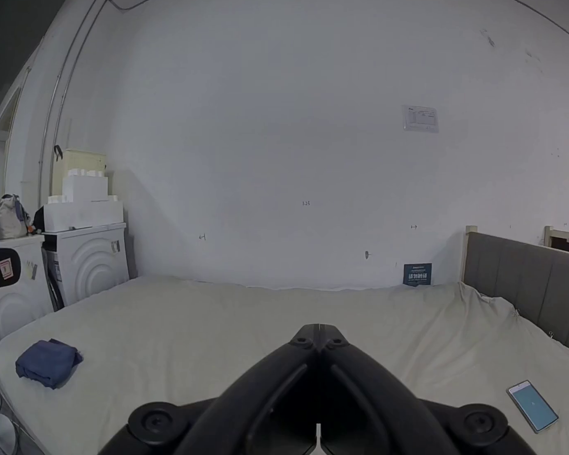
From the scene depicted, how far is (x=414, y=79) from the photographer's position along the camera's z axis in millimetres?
1081

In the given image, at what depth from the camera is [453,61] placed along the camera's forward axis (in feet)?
3.275

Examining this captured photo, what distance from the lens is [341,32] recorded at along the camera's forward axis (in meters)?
1.131

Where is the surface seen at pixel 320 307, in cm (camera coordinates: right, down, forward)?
(14.8, 34.8, 97.1)

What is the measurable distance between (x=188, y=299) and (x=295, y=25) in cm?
176.2

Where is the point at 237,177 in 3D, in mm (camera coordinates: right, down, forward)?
(-282, -290, 1338)

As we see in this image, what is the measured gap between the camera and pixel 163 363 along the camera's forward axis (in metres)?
0.559

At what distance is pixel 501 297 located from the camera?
2.065ft

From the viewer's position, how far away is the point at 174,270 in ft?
4.836

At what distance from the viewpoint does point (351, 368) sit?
0.066 meters

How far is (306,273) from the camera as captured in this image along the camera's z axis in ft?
4.265

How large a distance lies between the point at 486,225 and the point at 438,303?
2.306ft

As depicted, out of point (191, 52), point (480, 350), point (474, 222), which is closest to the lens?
point (480, 350)

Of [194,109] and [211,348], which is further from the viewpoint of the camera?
[194,109]

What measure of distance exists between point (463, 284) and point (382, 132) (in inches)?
37.45

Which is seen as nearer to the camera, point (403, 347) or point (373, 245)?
point (403, 347)

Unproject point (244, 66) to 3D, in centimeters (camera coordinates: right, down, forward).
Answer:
(-29.5, -103.0, 127.4)

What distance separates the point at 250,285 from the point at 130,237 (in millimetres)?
1008

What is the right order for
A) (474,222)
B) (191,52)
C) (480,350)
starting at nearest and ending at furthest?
(480,350) → (474,222) → (191,52)

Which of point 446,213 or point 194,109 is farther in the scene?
point 194,109

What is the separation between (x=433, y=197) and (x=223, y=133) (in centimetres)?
130.4

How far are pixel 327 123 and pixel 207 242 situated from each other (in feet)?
3.268

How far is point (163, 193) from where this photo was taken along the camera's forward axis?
145.0 centimetres
